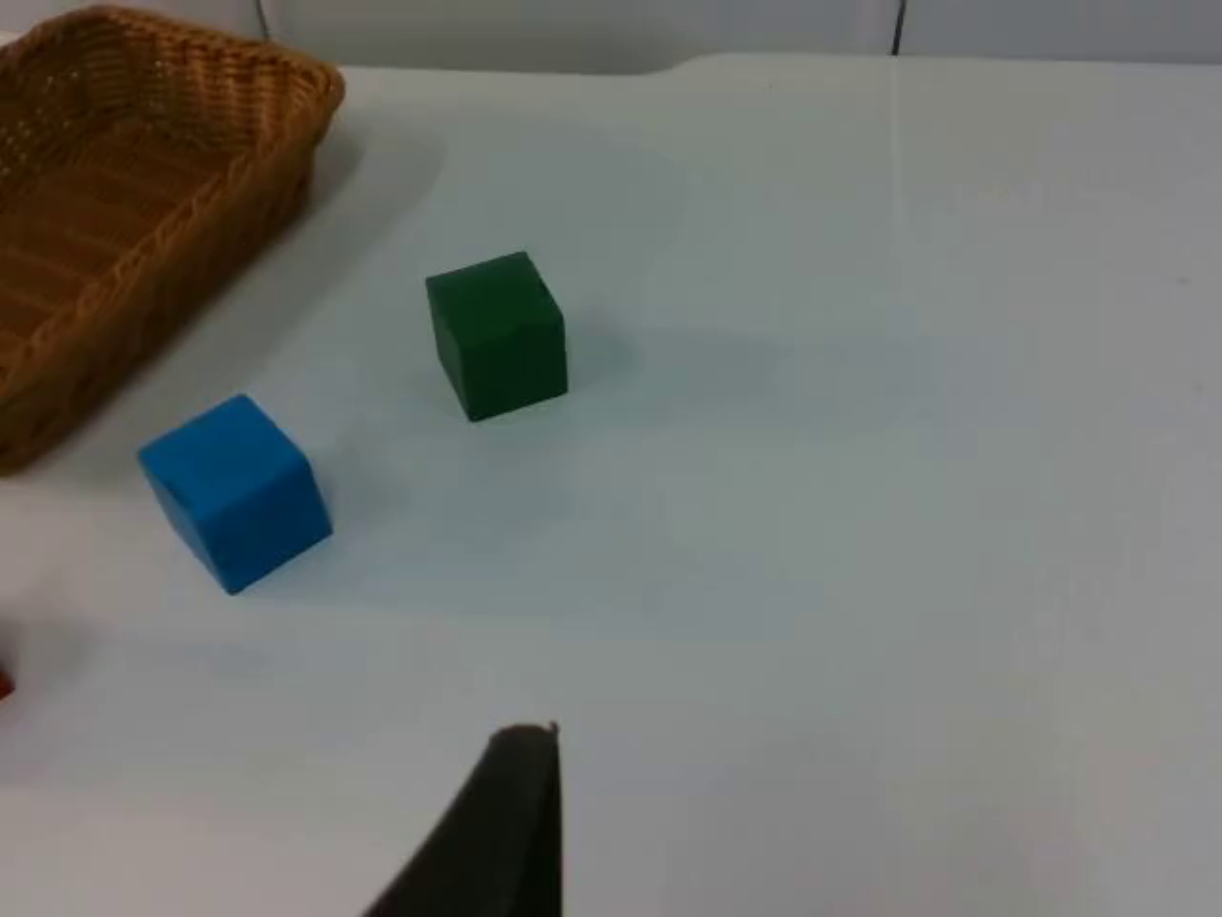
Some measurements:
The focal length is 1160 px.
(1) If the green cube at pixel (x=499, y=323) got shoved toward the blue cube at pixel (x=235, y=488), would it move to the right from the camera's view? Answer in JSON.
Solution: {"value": "no"}
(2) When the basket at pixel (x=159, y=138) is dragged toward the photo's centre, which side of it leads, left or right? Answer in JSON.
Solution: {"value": "right"}
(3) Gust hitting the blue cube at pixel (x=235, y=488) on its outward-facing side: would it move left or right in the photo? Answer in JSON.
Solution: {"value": "right"}
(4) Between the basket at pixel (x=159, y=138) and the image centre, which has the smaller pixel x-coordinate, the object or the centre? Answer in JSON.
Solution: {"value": "the object"}
